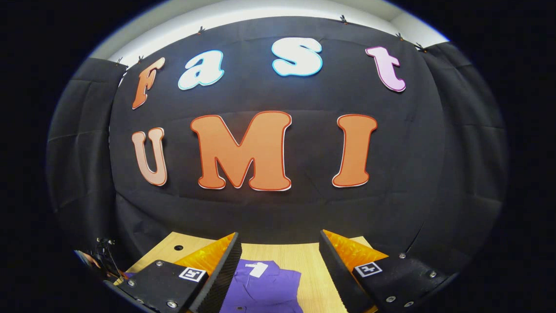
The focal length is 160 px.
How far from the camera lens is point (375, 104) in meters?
0.469

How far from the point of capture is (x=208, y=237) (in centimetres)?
66.5

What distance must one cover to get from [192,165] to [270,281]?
1.944ft

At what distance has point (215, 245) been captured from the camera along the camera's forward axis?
0.349 ft

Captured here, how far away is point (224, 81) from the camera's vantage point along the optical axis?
0.479 m

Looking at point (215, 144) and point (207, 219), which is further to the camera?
point (207, 219)

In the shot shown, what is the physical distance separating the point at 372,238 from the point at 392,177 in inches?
16.73

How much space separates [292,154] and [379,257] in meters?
0.452

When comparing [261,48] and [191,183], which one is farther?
[191,183]

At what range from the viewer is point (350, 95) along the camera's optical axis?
46.8 centimetres

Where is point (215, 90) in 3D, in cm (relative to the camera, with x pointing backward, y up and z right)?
(-48.5, 27.1, -21.9)

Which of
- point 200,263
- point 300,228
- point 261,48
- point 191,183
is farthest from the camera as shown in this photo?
point 300,228

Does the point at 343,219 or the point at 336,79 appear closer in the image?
the point at 336,79

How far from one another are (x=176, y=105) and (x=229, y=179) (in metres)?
0.403

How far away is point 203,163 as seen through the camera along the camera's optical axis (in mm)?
528

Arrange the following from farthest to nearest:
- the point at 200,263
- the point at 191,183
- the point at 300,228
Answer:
the point at 300,228 > the point at 191,183 > the point at 200,263

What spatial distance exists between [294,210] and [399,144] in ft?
1.744

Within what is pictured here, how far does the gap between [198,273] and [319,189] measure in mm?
532

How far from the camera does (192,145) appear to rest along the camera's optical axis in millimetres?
521

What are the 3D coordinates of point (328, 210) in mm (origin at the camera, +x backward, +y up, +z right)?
(-580, -246, 206)

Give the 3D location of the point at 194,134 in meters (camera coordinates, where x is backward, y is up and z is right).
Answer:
(-0.512, 0.095, -0.306)

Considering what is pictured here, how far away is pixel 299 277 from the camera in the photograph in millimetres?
423
